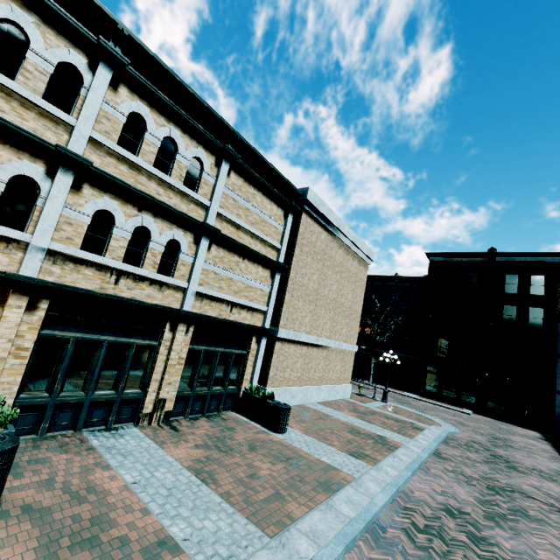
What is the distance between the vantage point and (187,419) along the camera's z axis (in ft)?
30.0

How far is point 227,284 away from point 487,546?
942 centimetres

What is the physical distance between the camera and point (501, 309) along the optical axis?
26.1 metres

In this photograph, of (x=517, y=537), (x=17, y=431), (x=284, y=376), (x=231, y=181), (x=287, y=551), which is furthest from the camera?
(x=284, y=376)

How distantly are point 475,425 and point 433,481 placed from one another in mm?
14384

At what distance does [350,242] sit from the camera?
1794 cm

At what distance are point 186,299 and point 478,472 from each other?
39.9 ft

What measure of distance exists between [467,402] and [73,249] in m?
31.8

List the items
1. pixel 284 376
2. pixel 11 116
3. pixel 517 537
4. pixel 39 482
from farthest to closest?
pixel 284 376 → pixel 517 537 → pixel 11 116 → pixel 39 482

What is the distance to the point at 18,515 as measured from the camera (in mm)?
4121

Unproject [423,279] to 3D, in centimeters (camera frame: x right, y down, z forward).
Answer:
(1758, -5, 3441)

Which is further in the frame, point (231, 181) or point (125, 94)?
point (231, 181)

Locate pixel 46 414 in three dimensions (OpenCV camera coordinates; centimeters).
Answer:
(-533, 307, 640)

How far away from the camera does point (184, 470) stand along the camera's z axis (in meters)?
6.14

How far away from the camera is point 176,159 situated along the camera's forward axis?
840 cm

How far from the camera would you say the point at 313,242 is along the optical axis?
14.7 metres

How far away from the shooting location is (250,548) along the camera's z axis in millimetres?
4391

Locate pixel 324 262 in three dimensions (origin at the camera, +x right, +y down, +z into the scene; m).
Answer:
(2.47, -1.00, 15.68)

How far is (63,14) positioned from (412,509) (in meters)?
13.8

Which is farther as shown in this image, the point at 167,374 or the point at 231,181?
the point at 231,181

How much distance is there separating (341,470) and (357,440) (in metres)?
3.22

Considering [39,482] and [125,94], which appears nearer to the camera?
[39,482]

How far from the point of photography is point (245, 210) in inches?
422
